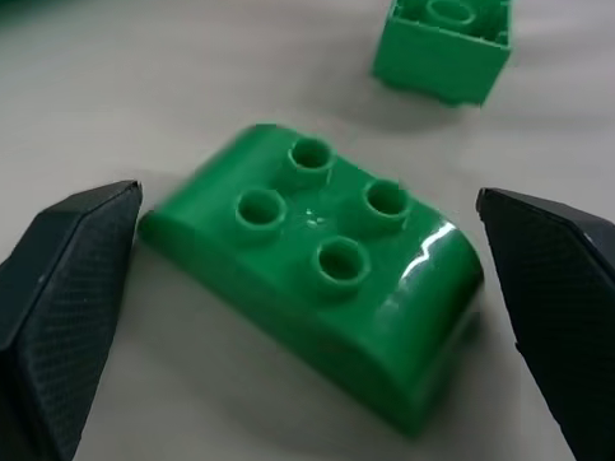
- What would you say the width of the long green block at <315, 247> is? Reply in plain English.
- Probably around 3.6 cm.
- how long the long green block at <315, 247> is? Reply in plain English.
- Maybe 5.7 cm.
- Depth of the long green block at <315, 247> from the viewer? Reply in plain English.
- Depth: 8.9 cm.
